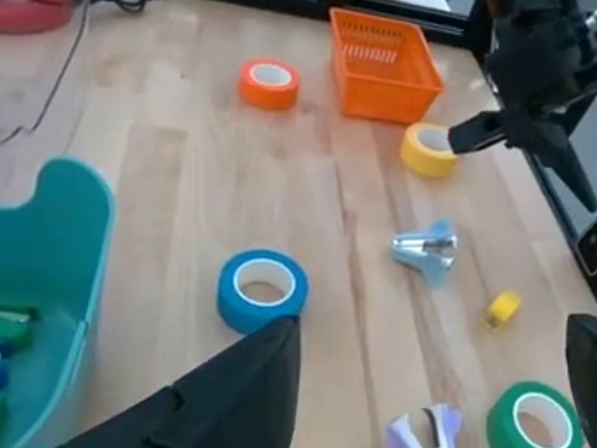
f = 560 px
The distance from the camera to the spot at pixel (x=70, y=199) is 32 centimetres.
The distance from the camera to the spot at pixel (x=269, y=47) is 68 centimetres.
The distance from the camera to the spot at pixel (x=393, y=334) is 41 centimetres.
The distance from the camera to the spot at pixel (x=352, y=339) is 40 centimetres.
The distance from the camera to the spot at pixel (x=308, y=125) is 58 centimetres.
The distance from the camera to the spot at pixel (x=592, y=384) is 9 centimetres.
